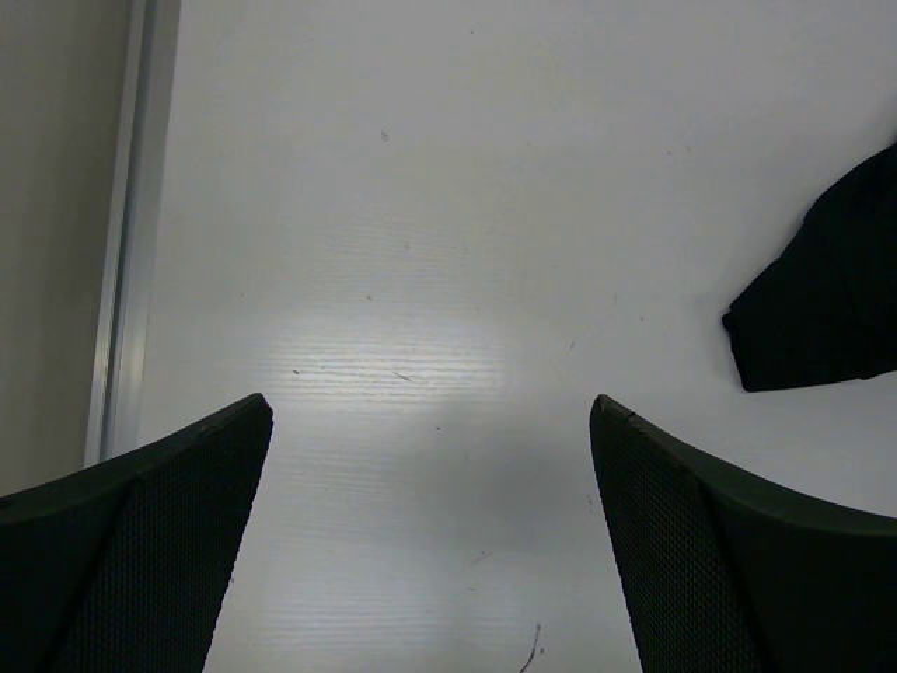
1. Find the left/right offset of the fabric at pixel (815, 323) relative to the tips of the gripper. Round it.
Right by 0.25 metres
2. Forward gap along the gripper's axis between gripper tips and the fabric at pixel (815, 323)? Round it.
Roughly 0.16 metres
